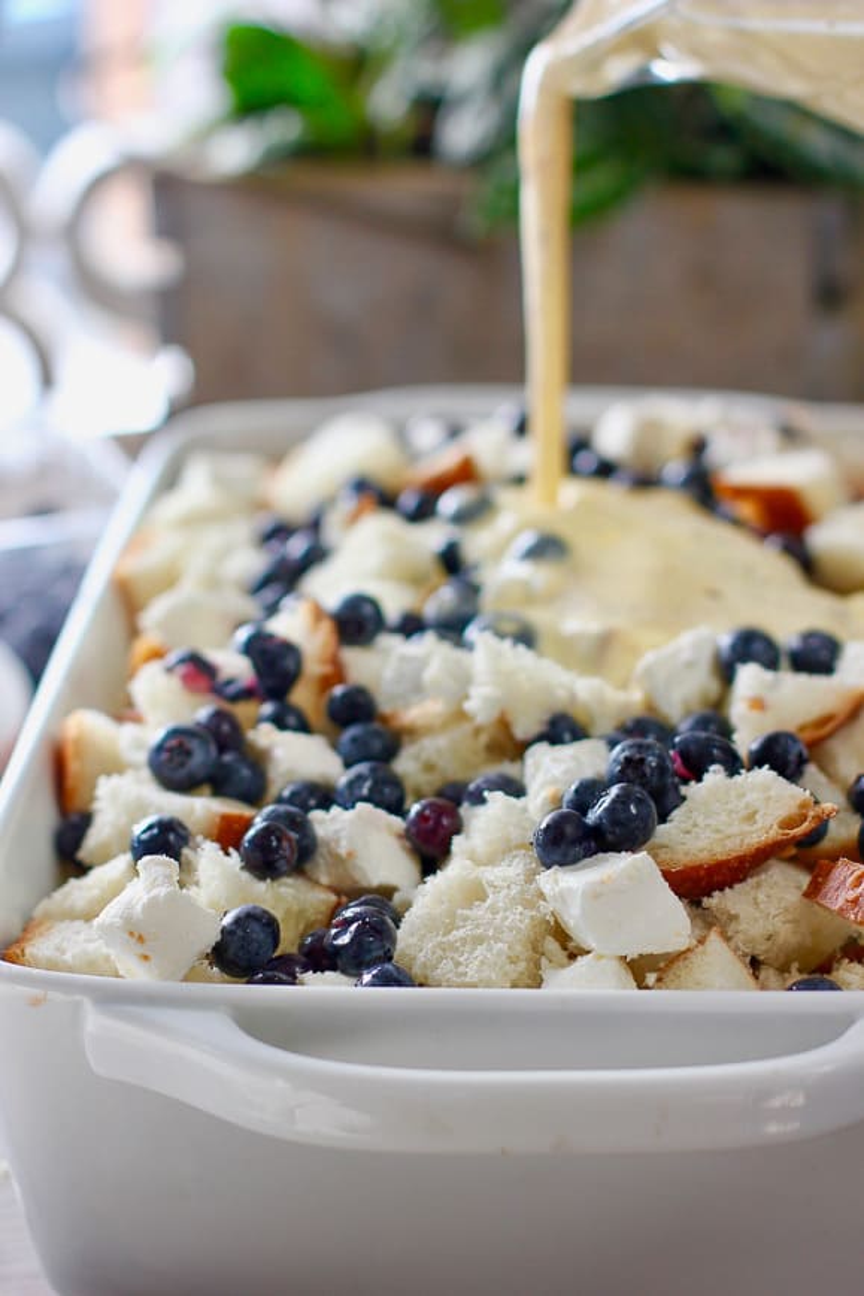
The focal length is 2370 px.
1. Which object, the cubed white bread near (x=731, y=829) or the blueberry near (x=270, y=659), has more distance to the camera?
the blueberry
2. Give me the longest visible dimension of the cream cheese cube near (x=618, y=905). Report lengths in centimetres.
about 2.8 centimeters
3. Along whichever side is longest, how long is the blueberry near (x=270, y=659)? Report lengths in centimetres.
about 1.7 centimeters
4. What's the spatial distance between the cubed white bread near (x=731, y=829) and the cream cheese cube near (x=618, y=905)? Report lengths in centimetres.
about 3.7 centimeters
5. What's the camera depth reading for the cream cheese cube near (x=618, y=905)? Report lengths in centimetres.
about 41.9 centimeters
